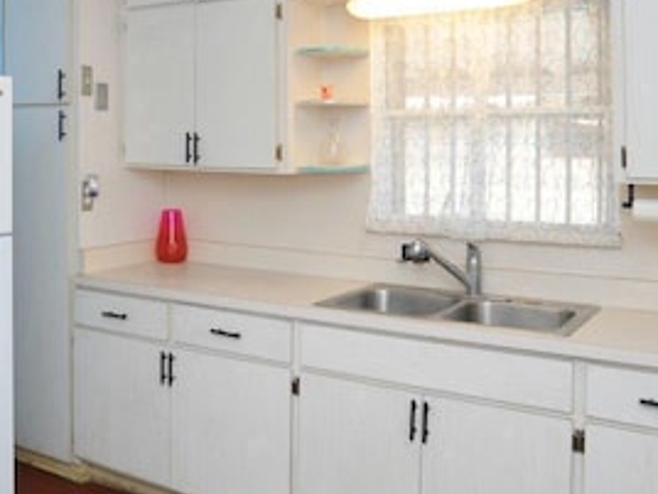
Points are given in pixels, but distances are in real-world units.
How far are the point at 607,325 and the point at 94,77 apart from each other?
6.99 feet

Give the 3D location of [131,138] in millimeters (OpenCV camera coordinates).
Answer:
(-847, -462, 3494)

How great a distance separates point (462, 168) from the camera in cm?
324

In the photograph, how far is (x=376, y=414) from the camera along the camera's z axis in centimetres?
277

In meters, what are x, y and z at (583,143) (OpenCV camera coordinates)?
(0.85, -0.36, 3.04)

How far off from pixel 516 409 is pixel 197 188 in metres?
1.81

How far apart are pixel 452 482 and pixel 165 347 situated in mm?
1128

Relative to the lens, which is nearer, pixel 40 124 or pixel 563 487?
pixel 563 487

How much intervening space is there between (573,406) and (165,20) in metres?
2.08

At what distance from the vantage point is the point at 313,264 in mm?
3542

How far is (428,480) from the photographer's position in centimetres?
271

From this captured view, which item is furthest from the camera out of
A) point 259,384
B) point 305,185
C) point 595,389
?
point 305,185

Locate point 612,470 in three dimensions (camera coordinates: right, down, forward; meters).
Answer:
(0.74, 0.59, 2.47)

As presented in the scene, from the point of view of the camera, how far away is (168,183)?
3.84 meters

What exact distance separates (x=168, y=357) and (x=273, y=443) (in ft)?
1.68

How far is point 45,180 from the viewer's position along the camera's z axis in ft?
11.2

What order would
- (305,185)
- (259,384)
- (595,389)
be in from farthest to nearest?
(305,185)
(259,384)
(595,389)

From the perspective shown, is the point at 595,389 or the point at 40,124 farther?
the point at 40,124

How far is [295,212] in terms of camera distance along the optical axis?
11.7ft

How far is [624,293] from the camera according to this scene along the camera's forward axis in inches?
118

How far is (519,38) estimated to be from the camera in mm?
3091

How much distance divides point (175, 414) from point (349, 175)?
1.16 m

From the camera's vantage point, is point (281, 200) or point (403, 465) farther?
point (281, 200)
